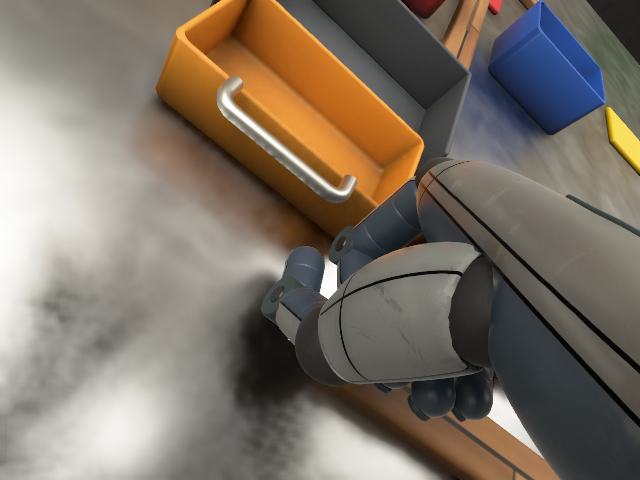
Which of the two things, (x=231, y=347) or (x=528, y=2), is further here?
(x=528, y=2)

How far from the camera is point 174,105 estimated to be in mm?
175

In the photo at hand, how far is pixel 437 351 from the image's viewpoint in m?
0.082

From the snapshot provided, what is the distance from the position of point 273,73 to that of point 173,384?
159 mm

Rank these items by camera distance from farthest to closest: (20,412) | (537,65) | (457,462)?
(537,65)
(457,462)
(20,412)

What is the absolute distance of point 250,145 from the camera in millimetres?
175

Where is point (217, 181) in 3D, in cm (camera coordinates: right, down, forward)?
(-4.4, -2.5, 17.9)

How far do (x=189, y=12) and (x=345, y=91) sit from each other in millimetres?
89

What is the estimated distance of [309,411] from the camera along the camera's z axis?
6.28 inches

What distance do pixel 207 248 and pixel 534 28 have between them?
0.361 metres

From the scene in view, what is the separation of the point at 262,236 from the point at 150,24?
11.4 cm

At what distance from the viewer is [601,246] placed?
67 mm

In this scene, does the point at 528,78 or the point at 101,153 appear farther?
the point at 528,78

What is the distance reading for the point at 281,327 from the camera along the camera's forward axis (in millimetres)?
133

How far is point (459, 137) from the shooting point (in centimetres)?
31.6

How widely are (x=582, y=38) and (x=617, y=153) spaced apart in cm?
28.7

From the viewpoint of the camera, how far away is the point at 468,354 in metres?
0.081

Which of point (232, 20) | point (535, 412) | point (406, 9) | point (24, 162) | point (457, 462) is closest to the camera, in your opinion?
point (535, 412)

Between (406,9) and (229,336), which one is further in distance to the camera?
(406,9)

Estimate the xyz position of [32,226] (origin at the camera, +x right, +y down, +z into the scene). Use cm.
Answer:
(-9.2, -0.4, 13.3)

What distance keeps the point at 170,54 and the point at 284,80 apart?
0.073 m

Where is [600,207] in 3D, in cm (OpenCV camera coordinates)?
(28.7, -3.3, 42.4)

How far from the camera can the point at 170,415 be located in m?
0.133
